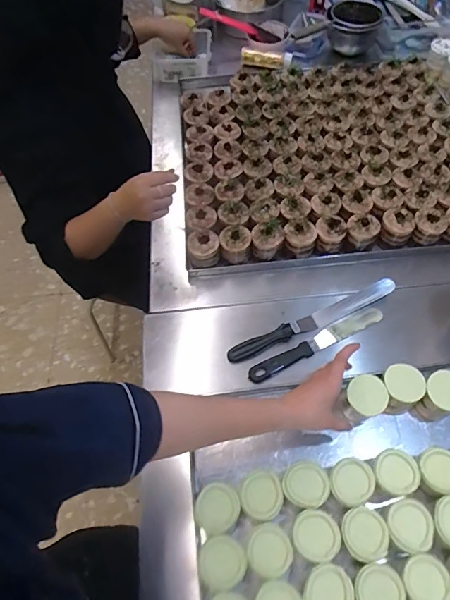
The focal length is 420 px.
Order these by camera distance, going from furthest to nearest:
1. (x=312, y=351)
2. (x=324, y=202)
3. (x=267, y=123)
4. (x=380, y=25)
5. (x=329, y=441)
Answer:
(x=380, y=25)
(x=267, y=123)
(x=324, y=202)
(x=312, y=351)
(x=329, y=441)

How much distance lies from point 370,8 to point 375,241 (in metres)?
0.680

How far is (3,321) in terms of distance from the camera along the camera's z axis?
1.651 meters

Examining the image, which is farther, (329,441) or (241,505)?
(329,441)

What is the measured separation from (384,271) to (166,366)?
454 millimetres

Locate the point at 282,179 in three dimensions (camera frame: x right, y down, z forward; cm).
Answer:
(11.4, -23.7, 83.0)

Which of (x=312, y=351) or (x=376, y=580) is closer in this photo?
(x=376, y=580)

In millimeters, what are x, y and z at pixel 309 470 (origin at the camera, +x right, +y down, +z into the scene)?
(111, 224, 554)

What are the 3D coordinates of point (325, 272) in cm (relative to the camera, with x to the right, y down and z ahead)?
(19.1, -5.2, 79.9)

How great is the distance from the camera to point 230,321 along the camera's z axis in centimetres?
74.8

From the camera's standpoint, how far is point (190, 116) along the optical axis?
3.098ft

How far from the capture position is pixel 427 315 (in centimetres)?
75.6

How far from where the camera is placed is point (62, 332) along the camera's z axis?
63.37 inches

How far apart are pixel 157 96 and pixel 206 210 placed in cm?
51.8

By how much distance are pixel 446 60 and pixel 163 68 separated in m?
0.696

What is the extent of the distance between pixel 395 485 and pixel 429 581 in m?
0.105

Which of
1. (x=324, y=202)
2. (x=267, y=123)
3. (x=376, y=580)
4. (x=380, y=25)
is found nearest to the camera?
(x=376, y=580)

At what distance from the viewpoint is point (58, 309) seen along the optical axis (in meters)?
1.657

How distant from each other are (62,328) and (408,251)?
127.2 cm

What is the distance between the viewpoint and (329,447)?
2.055ft

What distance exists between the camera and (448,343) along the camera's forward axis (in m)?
0.756

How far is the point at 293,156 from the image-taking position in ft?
2.833
